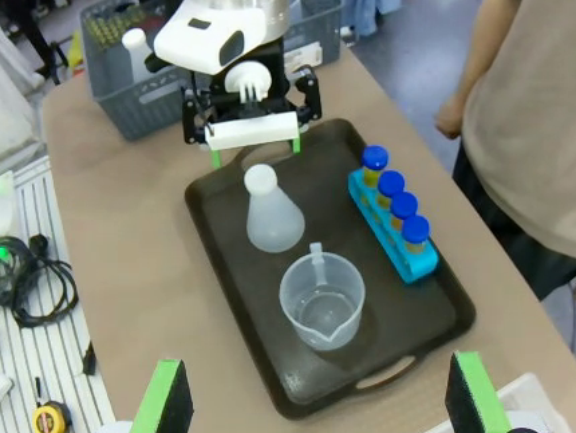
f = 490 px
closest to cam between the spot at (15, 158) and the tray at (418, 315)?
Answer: tray at (418, 315)
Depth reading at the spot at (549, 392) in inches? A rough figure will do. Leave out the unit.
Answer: 22
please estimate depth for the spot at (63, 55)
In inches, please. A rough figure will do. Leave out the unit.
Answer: 85
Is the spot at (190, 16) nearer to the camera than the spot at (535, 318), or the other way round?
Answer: spot at (190, 16)
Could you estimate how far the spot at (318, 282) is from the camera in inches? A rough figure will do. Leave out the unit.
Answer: 24
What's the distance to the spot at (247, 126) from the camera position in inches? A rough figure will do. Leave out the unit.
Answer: 16
